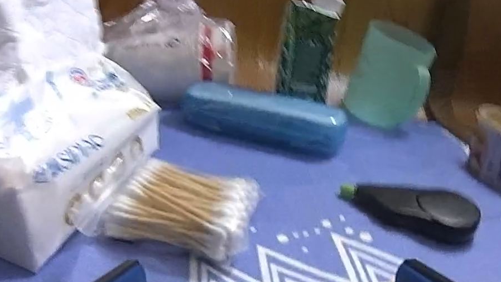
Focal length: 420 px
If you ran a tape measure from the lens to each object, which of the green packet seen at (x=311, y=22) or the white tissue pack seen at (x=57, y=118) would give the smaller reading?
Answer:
the white tissue pack
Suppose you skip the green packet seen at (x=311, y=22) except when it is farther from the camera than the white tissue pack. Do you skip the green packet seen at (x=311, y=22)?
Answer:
no
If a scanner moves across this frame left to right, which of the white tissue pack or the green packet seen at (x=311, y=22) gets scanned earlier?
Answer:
the white tissue pack
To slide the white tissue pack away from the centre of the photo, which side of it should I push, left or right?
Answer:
right
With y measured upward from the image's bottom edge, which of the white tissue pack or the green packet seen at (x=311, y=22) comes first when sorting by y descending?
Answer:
the green packet
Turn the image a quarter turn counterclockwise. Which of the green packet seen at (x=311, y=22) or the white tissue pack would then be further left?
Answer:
the green packet
